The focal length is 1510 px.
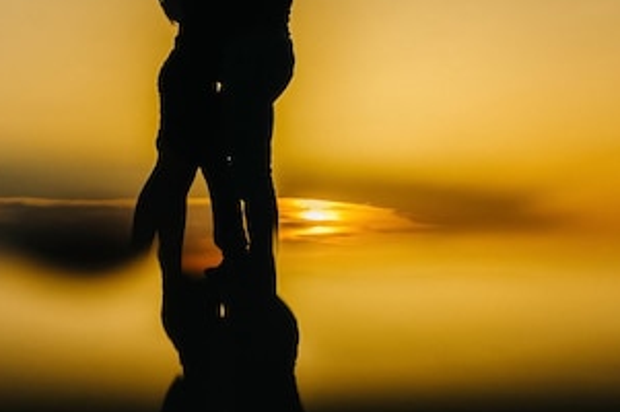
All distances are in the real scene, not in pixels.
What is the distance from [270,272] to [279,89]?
1655 mm

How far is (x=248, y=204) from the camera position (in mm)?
13552

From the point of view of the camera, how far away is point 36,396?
12.7 metres

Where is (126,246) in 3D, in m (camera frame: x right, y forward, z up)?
(-1.82, 14.99, -0.40)

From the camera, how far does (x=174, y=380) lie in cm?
1245

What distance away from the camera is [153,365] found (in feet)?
43.6

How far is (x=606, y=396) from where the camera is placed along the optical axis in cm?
1322

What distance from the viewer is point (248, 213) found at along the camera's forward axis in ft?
44.7

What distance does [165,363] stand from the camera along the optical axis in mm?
13112

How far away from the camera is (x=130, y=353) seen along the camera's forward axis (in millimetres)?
14226

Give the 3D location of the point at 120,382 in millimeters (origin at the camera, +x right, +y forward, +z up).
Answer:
(-1620, 12934, -1508)

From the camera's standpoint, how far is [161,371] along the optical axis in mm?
12862

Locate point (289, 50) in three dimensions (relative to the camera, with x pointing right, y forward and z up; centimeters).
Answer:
(-18, 1346, 138)
